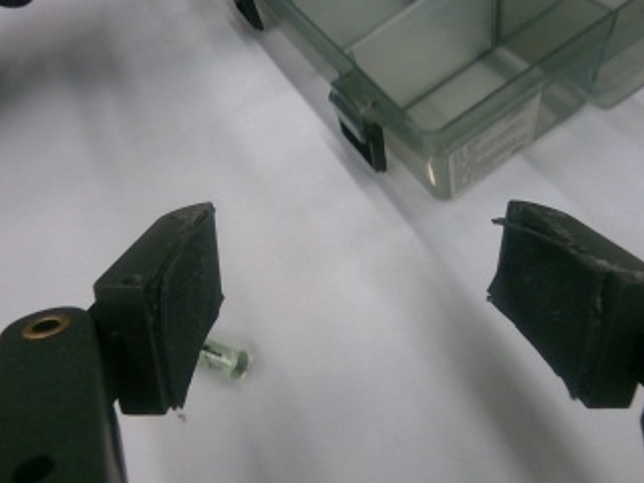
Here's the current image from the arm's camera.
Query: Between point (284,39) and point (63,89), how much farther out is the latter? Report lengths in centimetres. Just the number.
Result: 5.0
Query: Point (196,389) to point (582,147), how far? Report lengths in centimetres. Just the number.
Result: 16.0
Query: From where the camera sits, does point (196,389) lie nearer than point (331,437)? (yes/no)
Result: No
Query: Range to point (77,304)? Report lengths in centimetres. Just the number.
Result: 19.2
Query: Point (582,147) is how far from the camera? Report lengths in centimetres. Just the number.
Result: 15.1
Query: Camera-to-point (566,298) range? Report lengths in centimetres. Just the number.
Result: 7.7
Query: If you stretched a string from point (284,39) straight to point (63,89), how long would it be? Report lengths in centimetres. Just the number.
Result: 15.3
